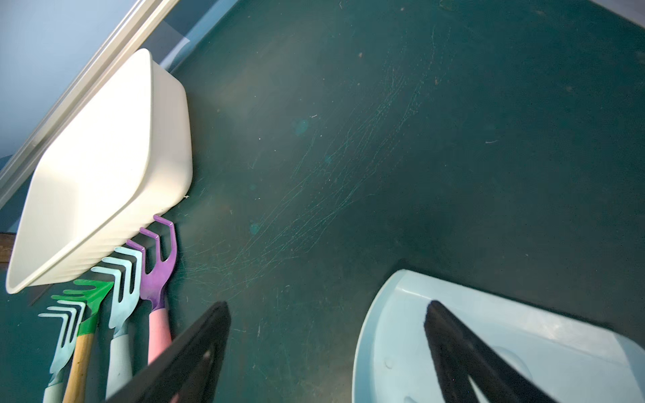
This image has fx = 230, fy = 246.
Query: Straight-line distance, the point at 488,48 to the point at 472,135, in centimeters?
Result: approx. 7.8 cm
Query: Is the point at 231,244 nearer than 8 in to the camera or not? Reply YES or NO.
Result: NO
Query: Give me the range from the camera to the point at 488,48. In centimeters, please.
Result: approx. 19.6 cm
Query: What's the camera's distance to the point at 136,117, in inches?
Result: approx. 16.2 in
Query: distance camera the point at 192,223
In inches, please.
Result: approx. 11.7 in
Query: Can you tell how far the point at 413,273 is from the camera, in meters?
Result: approx. 0.173 m
